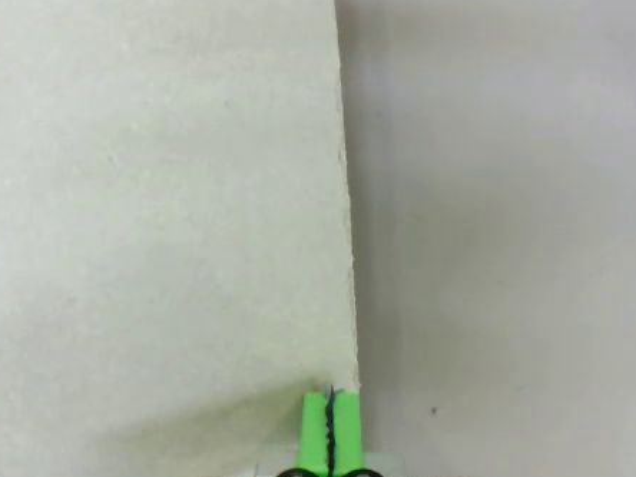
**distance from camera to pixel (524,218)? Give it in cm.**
16.6 cm

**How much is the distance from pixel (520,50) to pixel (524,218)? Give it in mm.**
57 mm

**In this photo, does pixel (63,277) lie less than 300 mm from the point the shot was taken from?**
Yes

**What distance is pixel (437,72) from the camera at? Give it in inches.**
6.1 in

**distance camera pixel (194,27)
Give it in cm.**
11.2 cm

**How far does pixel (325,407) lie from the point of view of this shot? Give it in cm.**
13.2 cm

